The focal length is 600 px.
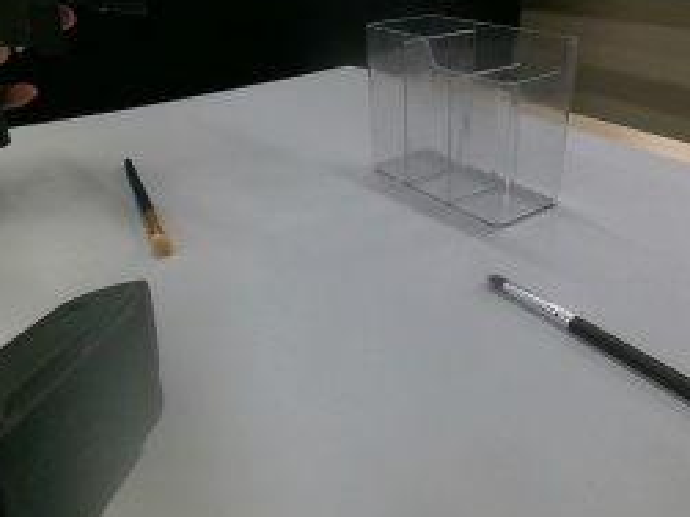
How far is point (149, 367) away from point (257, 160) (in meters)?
0.392

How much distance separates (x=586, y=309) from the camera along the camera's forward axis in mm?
272

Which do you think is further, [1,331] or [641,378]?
[1,331]

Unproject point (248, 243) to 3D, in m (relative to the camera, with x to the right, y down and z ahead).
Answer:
(-0.054, -0.009, 0.349)

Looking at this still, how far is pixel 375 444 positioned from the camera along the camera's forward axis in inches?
8.35

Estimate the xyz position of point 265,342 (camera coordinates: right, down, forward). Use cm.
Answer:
(-3.5, 3.7, 26.9)

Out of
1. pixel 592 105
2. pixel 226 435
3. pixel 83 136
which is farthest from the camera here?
pixel 592 105

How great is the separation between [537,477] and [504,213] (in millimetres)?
180

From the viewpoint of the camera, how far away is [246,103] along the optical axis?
0.604 metres

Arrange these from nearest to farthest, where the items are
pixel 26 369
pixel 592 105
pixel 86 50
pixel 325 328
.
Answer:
pixel 26 369, pixel 325 328, pixel 86 50, pixel 592 105

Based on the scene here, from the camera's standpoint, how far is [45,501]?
0.064 m

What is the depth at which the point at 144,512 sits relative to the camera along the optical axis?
0.646 ft

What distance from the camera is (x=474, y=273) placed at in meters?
0.306

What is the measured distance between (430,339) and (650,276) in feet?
0.411

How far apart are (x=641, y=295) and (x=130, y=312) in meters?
0.261

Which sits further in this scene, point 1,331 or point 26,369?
point 1,331

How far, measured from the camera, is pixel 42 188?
442mm

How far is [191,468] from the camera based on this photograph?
0.211 m

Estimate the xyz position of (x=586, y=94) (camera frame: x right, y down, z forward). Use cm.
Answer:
(67.6, -45.6, 161.3)

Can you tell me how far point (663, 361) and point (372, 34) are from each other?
26.1 cm

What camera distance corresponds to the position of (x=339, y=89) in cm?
63.6

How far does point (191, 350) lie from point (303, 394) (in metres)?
0.061

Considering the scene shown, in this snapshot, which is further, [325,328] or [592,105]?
[592,105]
